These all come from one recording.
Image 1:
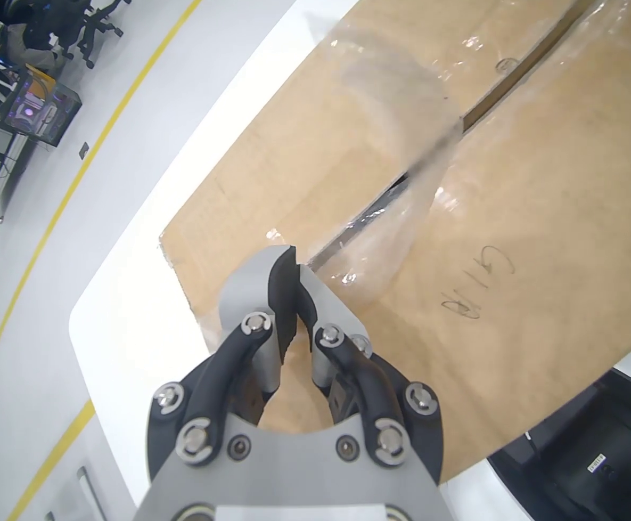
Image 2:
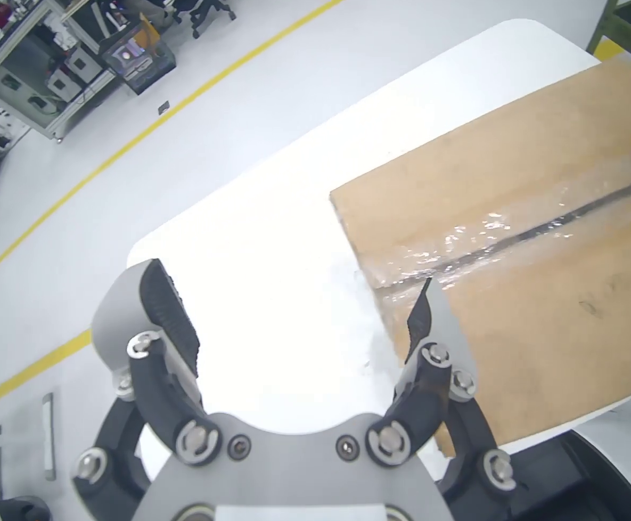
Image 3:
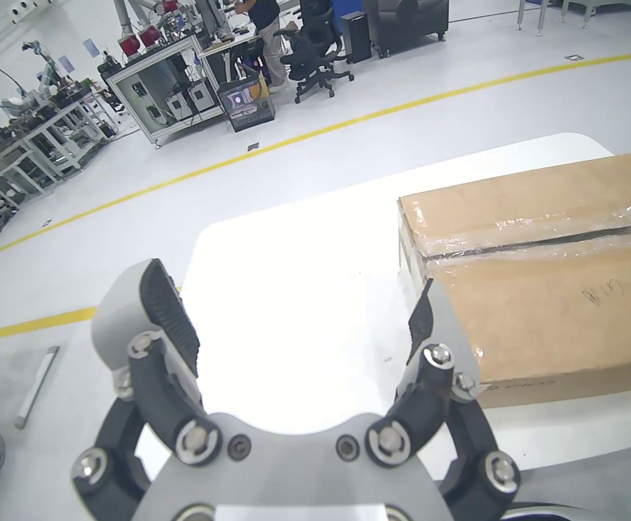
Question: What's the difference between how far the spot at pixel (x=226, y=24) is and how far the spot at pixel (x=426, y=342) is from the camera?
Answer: approximately 270.0 cm

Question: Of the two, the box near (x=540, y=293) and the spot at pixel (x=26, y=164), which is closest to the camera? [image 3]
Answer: the box near (x=540, y=293)

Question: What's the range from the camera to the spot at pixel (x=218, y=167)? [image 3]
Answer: approximately 236.8 cm

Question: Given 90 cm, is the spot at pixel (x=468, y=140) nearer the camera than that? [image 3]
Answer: nope

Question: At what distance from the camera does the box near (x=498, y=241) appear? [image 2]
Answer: approximately 19.9 cm

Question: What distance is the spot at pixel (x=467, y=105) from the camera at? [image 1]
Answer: approximately 13.3 cm

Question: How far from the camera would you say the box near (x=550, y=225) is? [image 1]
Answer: approximately 11.6 cm

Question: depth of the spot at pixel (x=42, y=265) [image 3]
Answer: approximately 212.1 cm

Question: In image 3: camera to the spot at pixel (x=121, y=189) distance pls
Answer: approximately 269.9 cm

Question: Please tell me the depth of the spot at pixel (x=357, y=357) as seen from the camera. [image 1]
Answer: approximately 8.1 cm

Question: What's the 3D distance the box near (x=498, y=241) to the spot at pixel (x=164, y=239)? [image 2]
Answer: approximately 60.7 cm

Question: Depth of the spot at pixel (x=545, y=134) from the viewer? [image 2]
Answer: approximately 21.8 cm

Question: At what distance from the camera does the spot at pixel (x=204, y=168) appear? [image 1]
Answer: approximately 42.7 cm

